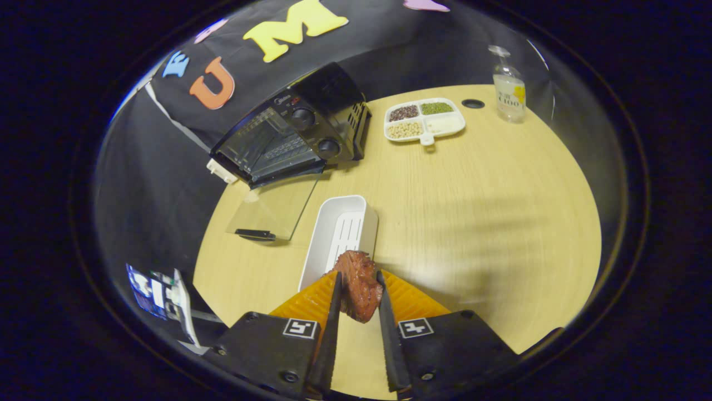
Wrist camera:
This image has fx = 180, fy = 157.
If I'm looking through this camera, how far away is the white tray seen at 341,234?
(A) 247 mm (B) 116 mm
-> (A) 247 mm
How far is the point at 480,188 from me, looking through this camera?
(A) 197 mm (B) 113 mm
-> (A) 197 mm
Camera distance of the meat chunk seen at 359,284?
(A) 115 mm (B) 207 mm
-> (A) 115 mm
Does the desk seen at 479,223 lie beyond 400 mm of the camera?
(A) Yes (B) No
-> (B) No
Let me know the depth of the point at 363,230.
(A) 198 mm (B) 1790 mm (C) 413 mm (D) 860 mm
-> (A) 198 mm
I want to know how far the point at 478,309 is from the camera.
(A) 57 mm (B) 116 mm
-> (B) 116 mm
